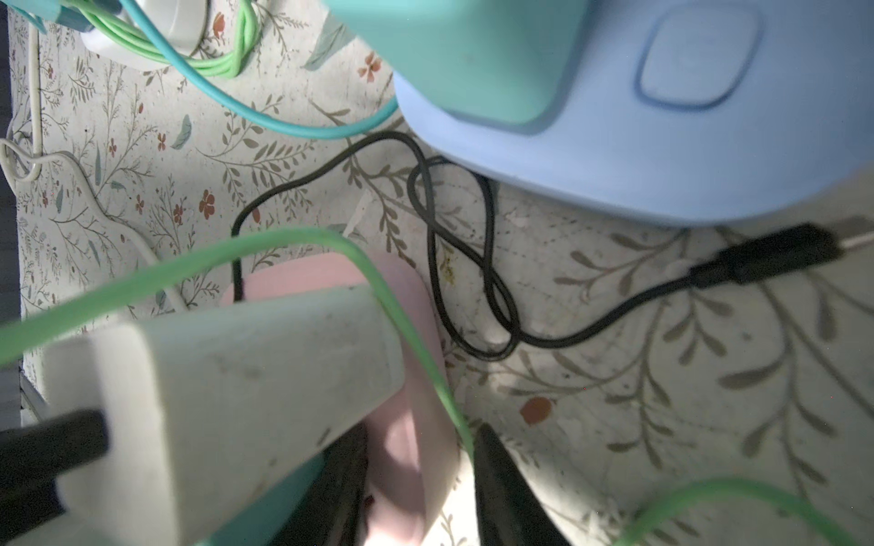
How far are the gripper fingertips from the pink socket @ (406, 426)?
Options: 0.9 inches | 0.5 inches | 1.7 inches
0.5 inches
